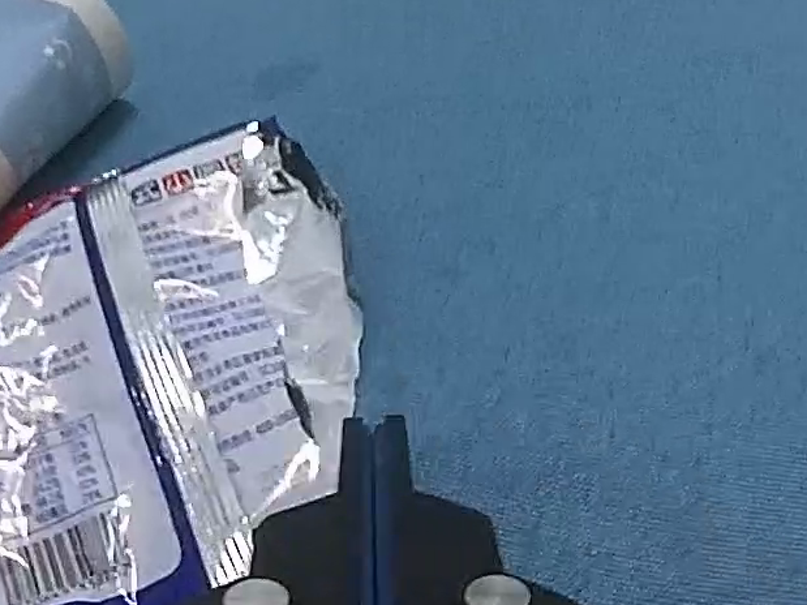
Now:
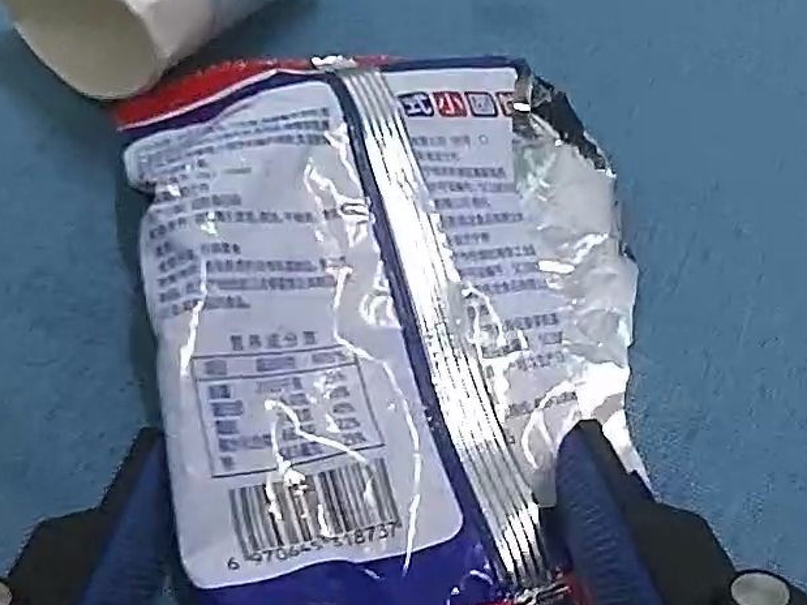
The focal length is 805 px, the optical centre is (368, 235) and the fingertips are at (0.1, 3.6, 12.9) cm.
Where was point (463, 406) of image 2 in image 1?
[184, 447]
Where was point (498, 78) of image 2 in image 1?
[229, 144]
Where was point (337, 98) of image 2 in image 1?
[75, 212]
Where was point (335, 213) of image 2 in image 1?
[73, 309]
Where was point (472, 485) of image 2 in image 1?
[190, 516]
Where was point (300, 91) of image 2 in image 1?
[53, 214]
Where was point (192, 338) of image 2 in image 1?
out of view
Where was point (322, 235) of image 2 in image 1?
[63, 330]
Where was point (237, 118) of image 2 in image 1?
[4, 251]
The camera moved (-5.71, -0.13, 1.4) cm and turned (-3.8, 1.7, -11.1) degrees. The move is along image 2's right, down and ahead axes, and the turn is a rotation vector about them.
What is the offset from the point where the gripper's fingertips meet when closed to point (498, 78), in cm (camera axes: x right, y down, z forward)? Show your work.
Match in image 1: (229, 144)
Lens distortion: small
Without the rotation = (229, 144) rotated by (3.8, -1.7, 11.1) degrees = (228, 61)
Parallax in x = 228 − 498 = -270 px
Pixels from centre = 228 − 368 = -140 px
Depth = (focal length × move right − pixels from centre × move ahead) ÷ parallax = (805 × (-5.71) − (-140) × 1.4) ÷ (-270) = (-4596.55 − (-196)) ÷ (-270) = -4400.55 ÷ (-270) = 16.3 cm
Right of the camera = (x − centre x) × depth ÷ focal length = (498 − 368) × 16.3 ÷ 805 = 2.6 cm
Down from the camera = (y − centre y) × depth ÷ focal length = (78 − 235) × 16.3 ÷ 805 = -3.2 cm
Offset = (right, down, depth) − fingertips = (2.6, -3.2, 16.3) − (0.1, 3.6, 12.9) = (2.5, -6.8, 3.4) cm
Would closing now pinch that exact spot? no
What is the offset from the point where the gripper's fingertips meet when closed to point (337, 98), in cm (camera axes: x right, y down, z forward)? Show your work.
Match in image 1: (75, 212)
Lens distortion: small
Without the rotation = (75, 212) rotated by (3.8, -1.7, 11.1) degrees = (61, 99)
Parallax in x = 61 − 337 = -276 px
Pixels from centre = 61 − 368 = -307 px
Depth = (focal length × move right − pixels from centre × move ahead) ÷ parallax = (805 × (-5.71) − (-307) × 1.4) ÷ (-276) = (-4596.55 − (-429.8)) ÷ (-276) = -4166.75 ÷ (-276) = 15.1 cm
Right of the camera = (x − centre x) × depth ÷ focal length = (337 − 368) × 15.1 ÷ 805 = -0.6 cm
Down from the camera = (y − centre y) × depth ÷ focal length = (98 − 235) × 15.1 ÷ 805 = -2.6 cm
Offset = (right, down, depth) − fingertips = (-0.6, -2.6, 15.1) − (0.1, 3.6, 12.9) = (-0.7, -6.2, 2.2) cm
Would closing now pinch that exact spot? no
